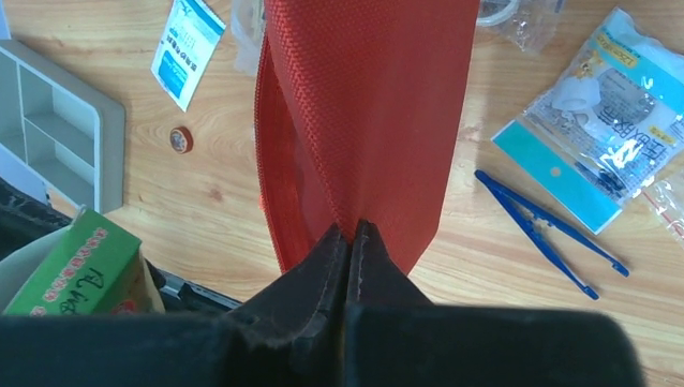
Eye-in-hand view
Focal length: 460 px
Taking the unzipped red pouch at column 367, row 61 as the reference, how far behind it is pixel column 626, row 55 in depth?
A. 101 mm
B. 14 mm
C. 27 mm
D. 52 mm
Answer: A
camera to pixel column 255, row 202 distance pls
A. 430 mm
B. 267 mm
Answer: A
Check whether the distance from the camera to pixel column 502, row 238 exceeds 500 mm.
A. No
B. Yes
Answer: A
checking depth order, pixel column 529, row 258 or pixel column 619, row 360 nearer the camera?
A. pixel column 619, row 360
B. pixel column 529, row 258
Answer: A
